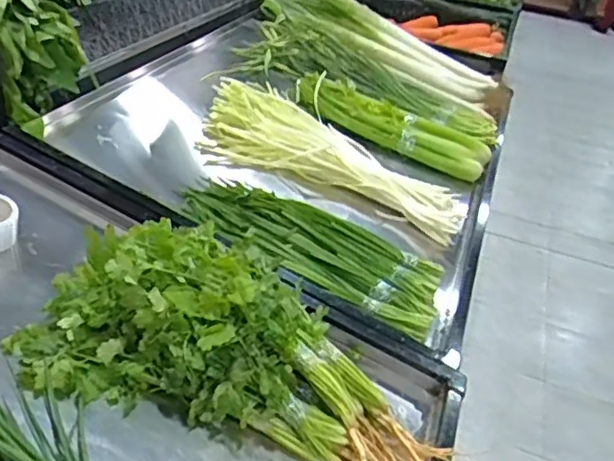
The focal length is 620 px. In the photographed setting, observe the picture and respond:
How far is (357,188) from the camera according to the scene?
1.07 m

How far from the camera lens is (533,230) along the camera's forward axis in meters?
2.44

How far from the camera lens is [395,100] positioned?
1.37 meters

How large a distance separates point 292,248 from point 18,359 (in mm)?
392

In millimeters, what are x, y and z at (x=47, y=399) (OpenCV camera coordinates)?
(-252, 164, 591)

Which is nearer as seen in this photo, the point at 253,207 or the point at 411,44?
the point at 253,207

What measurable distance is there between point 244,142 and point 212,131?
2.26 inches

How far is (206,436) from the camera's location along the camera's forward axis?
0.63 m

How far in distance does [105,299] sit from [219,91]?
0.60m

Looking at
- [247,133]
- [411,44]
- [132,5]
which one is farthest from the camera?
[411,44]

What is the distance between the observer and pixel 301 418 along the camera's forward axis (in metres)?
0.64

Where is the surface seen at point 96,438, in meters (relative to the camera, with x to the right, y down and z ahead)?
(-0.200, 0.197, 0.579)

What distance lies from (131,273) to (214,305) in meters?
0.09

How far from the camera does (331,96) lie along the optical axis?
1.24m

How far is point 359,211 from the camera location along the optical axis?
1058 mm

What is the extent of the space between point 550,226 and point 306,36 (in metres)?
1.49

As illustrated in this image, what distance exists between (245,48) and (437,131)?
0.47 m

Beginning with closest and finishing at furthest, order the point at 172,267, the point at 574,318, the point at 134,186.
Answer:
1. the point at 172,267
2. the point at 134,186
3. the point at 574,318

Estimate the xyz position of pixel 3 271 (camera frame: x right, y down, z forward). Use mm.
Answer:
(-359, 48, 719)

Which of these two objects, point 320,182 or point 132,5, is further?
point 132,5

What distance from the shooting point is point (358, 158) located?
108.3 cm

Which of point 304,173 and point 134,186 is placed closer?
point 134,186

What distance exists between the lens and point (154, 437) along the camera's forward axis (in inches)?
23.88
